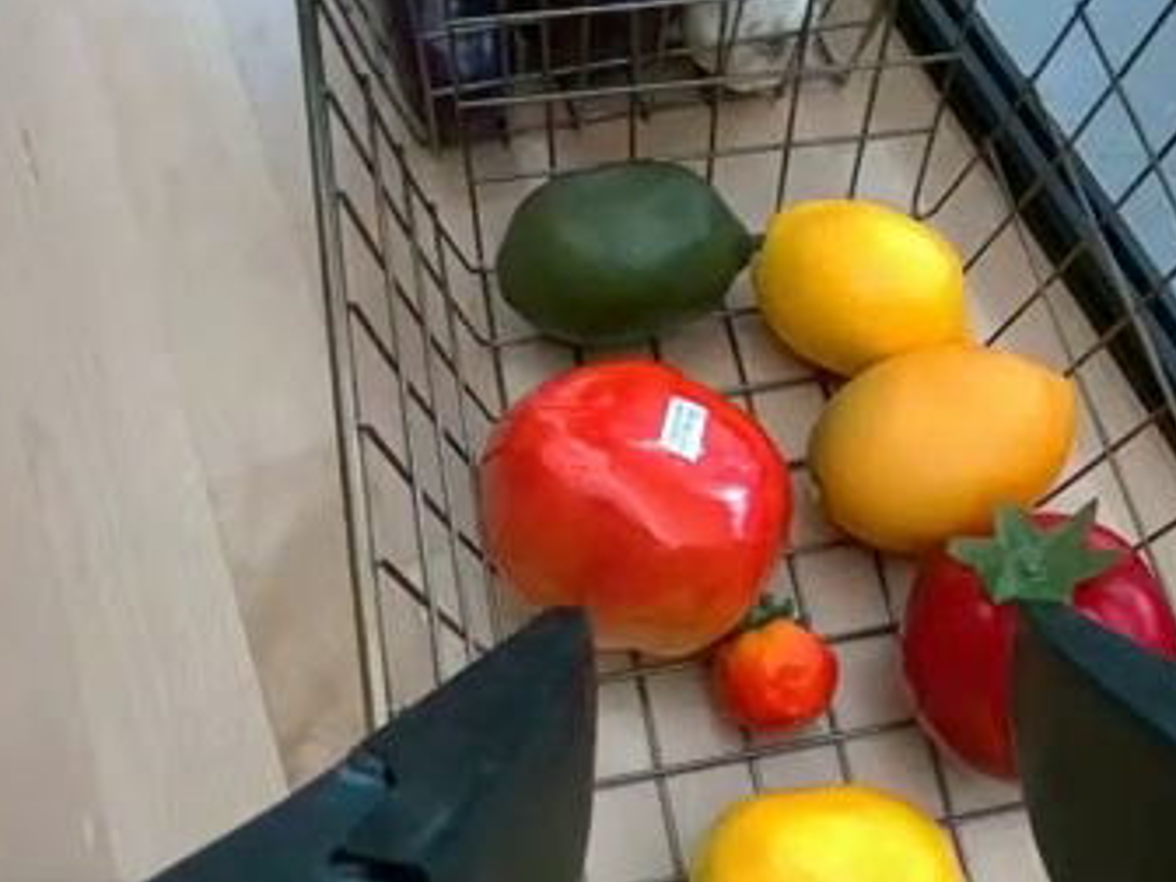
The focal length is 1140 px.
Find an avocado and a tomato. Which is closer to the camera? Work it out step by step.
Avocado: at (624, 253), depth ≈ 33.8 cm
Tomato: at (631, 467), depth ≈ 28.3 cm
Depths: 28.3 < 33.8
Answer: tomato
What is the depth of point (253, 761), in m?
0.310
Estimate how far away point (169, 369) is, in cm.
35.7
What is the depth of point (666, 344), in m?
0.375
